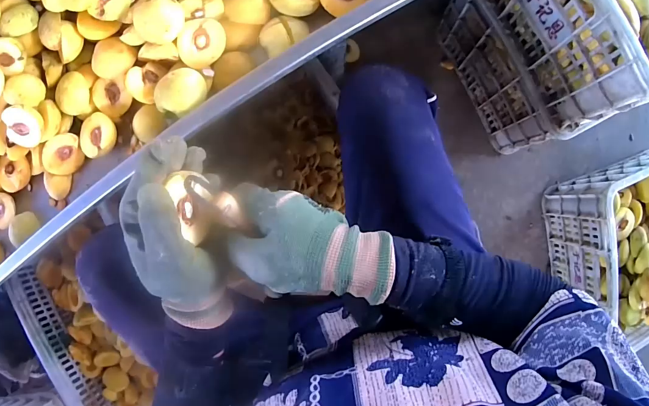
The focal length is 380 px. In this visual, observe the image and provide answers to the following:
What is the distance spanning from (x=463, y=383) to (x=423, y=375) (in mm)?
35

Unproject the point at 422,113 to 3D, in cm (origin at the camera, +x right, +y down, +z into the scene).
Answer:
(11.1, -9.7, 39.8)

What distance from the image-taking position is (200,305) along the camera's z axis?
0.935 ft

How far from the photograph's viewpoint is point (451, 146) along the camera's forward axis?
86.3 centimetres

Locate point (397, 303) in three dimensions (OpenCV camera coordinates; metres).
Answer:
(0.058, 0.075, 0.275)

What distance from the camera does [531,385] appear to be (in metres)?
0.203

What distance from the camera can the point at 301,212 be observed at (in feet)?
0.896

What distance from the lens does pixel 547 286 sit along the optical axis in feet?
0.891

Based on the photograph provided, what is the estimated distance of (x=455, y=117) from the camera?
33.80 inches

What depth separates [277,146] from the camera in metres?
0.662

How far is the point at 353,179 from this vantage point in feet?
1.423

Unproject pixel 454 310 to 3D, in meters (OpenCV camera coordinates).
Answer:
(0.108, 0.084, 0.280)

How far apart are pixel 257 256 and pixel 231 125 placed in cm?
49.5

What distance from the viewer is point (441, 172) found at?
40.2cm
